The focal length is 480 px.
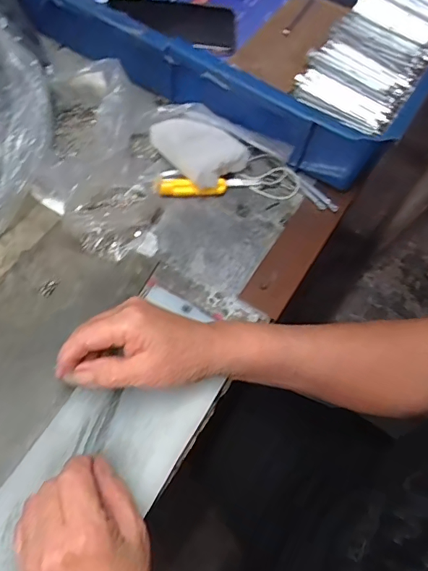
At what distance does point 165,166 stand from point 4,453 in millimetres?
293

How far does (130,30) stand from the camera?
0.45 metres

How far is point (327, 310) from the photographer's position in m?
1.14

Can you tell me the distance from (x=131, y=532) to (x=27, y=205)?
294mm

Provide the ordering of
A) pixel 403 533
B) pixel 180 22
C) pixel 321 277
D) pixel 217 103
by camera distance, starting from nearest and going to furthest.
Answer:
1. pixel 403 533
2. pixel 217 103
3. pixel 180 22
4. pixel 321 277

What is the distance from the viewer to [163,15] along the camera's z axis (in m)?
0.58

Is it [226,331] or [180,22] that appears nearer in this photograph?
[226,331]

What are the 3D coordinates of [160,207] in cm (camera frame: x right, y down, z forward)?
(-5.1, -7.0, 45.1)

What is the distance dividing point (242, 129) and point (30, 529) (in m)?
0.38

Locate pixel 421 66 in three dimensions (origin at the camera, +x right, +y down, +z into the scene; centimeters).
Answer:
(20.6, -21.7, 51.4)

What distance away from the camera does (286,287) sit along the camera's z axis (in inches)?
16.70

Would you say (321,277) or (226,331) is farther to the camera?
(321,277)

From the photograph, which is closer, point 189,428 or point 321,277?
point 189,428

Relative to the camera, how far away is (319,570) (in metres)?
0.31

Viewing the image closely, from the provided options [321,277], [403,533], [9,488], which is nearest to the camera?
[403,533]

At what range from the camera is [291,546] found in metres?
0.39

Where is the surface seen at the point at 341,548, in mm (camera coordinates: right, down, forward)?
(80, 167, 298)

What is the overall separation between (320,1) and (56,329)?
0.50m

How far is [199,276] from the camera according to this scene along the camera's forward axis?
42.6cm

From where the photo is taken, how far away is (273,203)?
47.4cm

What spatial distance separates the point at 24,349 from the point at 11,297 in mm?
48

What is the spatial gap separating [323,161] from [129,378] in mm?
295

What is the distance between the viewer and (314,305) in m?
1.14
